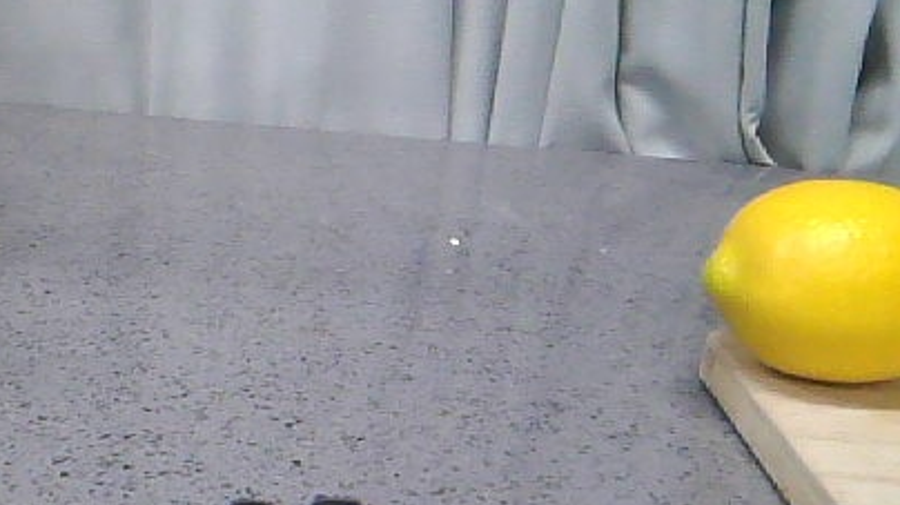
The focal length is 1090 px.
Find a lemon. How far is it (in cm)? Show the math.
Position in the image: (854, 281)
Edges: (849, 181), (849, 383)
Size in the image = 383 - 181 = 202 px
Physical size ~ 6.4 cm
Distance from the camera = focal length * physical size / size in the image = 1090 * 6.4 / 202 = 34.5 cm
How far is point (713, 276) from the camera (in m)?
0.353
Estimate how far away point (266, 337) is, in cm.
40.4
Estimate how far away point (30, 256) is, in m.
0.461
